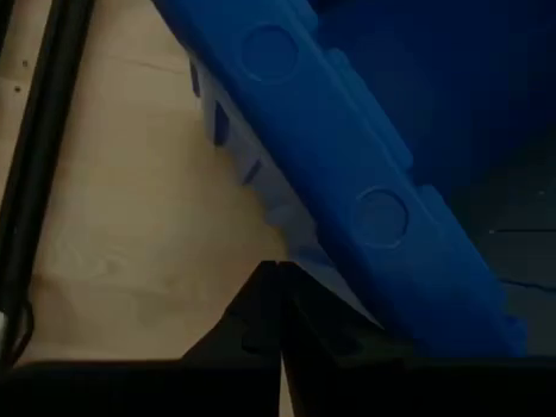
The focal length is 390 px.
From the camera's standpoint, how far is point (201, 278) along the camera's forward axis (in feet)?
0.86

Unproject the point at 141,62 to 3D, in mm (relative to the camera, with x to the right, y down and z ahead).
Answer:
(-99, -105, 271)

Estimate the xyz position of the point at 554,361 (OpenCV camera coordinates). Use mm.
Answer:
(26, 14, 38)

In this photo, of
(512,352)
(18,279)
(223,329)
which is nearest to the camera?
(223,329)

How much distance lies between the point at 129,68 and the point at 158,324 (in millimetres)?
181

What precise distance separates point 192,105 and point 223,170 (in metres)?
0.05

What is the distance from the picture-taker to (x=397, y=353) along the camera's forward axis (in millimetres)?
61

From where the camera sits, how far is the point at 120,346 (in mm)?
244

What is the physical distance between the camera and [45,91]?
0.24m

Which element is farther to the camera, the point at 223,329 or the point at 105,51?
the point at 105,51

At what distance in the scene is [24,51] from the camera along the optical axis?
0.816 feet

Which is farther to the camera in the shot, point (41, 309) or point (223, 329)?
point (41, 309)

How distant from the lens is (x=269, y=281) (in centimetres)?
8.9

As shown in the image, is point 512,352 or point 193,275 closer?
point 512,352

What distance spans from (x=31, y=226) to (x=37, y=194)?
0.83 inches

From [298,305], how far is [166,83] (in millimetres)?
238

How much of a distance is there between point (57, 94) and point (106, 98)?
0.03m

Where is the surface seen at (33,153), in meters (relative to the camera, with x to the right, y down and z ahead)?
(-0.159, -0.036, 0.237)

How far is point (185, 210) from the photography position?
0.873 feet

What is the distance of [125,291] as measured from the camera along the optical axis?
0.25 metres

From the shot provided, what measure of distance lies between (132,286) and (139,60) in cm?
16.1

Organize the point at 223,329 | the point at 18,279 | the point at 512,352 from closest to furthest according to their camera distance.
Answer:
the point at 223,329, the point at 512,352, the point at 18,279

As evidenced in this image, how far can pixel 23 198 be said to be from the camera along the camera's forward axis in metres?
0.23
